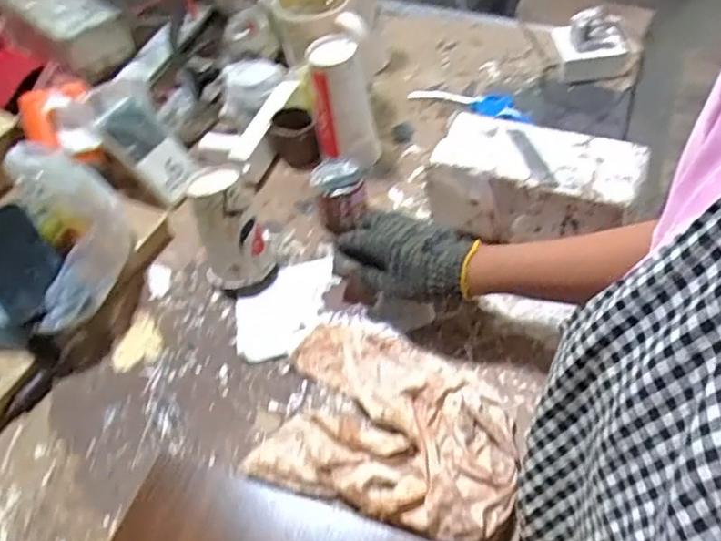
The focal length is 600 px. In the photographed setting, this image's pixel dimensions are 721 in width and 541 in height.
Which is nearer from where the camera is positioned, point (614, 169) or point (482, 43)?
point (614, 169)

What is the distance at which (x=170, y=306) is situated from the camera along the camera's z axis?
75.3cm

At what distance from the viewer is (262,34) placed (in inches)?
40.20

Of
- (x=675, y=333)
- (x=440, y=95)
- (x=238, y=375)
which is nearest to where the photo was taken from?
(x=675, y=333)

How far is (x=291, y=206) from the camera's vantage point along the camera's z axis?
2.807ft

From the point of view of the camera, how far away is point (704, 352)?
0.25 meters

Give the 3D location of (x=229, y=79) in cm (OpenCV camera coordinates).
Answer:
(-21.5, -31.3, 98.2)

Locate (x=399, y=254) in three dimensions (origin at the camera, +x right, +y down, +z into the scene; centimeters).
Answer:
(4.0, -1.6, 61.4)

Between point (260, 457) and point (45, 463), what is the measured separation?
23.9 centimetres

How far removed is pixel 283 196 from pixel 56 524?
0.48 metres

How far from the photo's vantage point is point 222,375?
2.225ft

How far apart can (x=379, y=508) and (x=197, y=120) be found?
686 mm

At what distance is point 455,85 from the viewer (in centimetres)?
97.9

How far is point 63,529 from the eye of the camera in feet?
1.93

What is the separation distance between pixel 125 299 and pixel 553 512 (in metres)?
0.59

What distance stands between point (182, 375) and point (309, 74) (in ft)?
1.67

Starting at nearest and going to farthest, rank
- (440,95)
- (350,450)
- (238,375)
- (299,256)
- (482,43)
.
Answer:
(350,450)
(238,375)
(299,256)
(440,95)
(482,43)

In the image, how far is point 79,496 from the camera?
60.8cm

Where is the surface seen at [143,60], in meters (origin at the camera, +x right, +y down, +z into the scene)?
(-0.365, -0.353, 1.006)

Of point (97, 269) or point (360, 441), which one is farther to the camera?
point (97, 269)

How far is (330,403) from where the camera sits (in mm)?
640

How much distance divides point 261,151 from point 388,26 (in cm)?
35.7

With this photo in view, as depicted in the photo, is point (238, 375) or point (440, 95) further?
point (440, 95)
